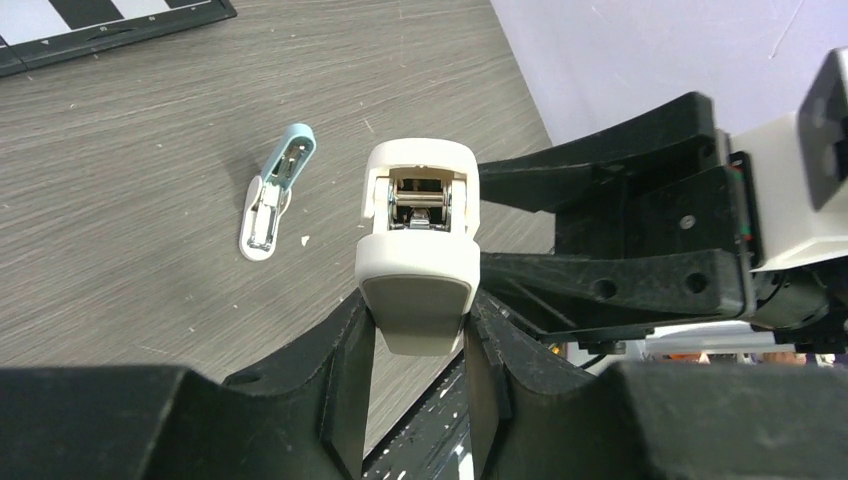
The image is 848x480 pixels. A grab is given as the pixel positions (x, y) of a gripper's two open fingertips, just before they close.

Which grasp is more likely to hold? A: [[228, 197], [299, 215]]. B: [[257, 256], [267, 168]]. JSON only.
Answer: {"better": "A", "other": "finger_hits_object"}

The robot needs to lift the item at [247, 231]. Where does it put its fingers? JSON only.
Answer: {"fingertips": [[243, 187], [295, 207]]}

